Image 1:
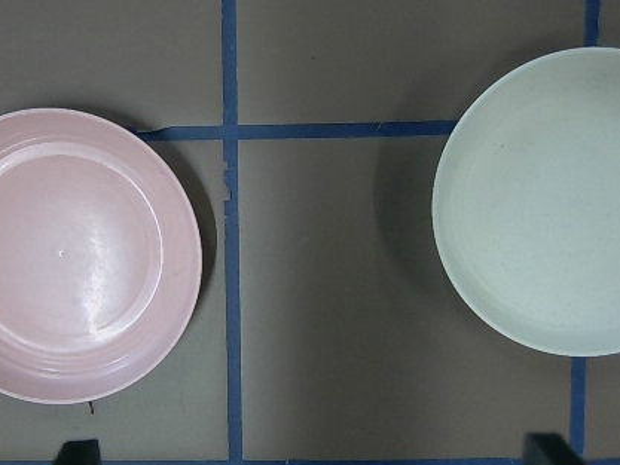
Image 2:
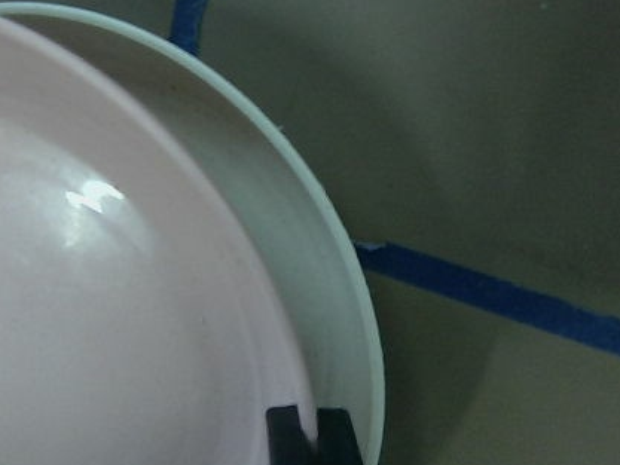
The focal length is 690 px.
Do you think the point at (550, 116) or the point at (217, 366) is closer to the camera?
point at (217, 366)
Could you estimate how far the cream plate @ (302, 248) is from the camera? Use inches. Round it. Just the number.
7
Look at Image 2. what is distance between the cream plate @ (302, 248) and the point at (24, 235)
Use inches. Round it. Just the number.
3
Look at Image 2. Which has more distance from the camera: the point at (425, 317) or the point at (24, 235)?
point at (425, 317)
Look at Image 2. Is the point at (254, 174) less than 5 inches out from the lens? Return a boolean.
false
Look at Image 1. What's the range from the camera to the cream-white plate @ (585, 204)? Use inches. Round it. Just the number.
19
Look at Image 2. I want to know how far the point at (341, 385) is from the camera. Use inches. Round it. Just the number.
7
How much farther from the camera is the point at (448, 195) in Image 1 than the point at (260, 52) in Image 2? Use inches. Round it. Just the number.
11
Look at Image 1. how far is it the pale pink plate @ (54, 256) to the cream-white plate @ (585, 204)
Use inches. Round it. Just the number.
14
